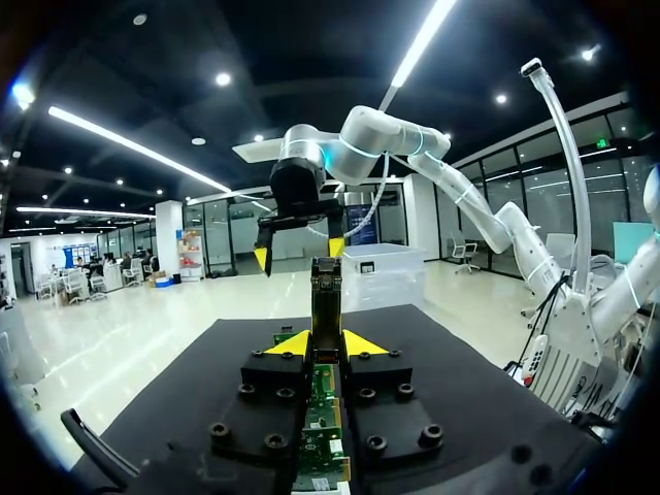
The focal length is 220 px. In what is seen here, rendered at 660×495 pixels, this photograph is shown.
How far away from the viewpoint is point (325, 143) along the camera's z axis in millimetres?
422

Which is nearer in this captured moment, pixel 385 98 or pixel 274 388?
pixel 274 388

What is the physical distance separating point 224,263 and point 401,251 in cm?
465.8

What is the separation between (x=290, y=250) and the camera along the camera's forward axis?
18.393 ft

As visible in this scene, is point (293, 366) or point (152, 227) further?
point (152, 227)

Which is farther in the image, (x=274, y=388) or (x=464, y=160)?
(x=464, y=160)

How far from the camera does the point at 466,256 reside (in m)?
4.138

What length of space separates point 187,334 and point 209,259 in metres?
3.625

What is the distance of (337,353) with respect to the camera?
0.111 meters

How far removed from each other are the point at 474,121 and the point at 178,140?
15.868 feet

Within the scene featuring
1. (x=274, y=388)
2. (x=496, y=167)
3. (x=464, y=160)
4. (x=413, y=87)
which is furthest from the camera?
(x=464, y=160)

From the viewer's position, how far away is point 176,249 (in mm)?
4794

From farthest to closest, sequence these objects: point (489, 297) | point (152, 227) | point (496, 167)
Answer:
point (152, 227) → point (496, 167) → point (489, 297)

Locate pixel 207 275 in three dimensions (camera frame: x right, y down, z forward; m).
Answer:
(-3.342, 0.666, 5.136)

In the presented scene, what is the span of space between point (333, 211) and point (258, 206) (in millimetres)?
5649

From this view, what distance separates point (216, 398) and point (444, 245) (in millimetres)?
5851

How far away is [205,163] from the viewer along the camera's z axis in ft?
12.085

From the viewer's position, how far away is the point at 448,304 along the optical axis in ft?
8.448

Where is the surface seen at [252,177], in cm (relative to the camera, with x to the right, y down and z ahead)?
(-203.5, -185.9, 504.3)

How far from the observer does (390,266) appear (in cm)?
232.4

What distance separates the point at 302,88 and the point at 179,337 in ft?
10.835

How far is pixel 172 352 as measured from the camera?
5.304 feet

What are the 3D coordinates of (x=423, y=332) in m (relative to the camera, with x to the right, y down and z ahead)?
(0.236, 0.212, 0.501)
